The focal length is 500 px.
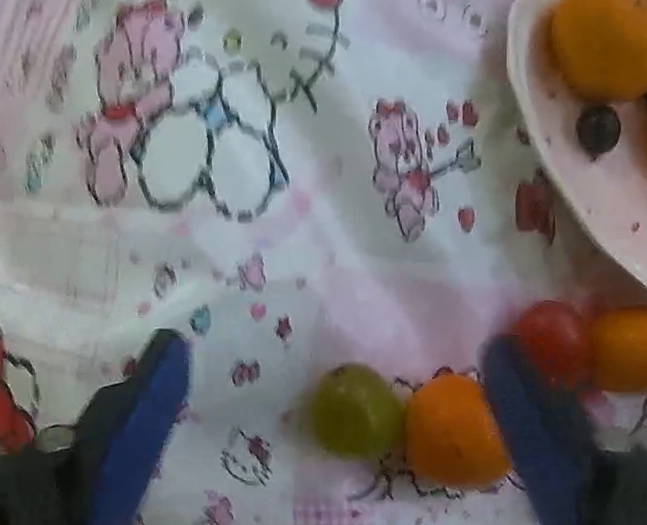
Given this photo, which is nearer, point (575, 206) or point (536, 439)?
point (536, 439)

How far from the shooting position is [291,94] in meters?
0.176

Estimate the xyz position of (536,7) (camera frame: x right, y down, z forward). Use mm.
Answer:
(103, -121, 201)

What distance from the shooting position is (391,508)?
162 mm

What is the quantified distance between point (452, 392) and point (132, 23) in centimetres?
17.8

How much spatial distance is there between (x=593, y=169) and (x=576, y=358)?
9.3 centimetres

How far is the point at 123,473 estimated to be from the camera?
0.077 meters

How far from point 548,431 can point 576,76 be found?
0.186m

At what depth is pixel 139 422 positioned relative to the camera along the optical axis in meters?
0.086

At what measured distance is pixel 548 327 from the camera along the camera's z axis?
17.1 centimetres

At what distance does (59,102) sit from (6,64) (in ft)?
0.192

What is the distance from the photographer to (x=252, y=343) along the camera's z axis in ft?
0.526

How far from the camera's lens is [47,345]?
150 mm

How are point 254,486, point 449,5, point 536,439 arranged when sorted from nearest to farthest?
point 536,439 < point 254,486 < point 449,5

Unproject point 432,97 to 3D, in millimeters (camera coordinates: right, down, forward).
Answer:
(44, -67, 190)

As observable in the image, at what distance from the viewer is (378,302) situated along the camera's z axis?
0.176m

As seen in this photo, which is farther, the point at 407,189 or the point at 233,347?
the point at 407,189

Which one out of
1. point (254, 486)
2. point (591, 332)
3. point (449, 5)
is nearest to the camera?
point (254, 486)

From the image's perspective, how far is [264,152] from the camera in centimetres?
17.1

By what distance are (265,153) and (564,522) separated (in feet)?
0.478

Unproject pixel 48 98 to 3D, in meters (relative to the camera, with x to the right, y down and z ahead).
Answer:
(-0.113, -0.064, 0.173)

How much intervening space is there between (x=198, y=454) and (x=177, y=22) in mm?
157

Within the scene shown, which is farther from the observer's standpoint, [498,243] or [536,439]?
[498,243]
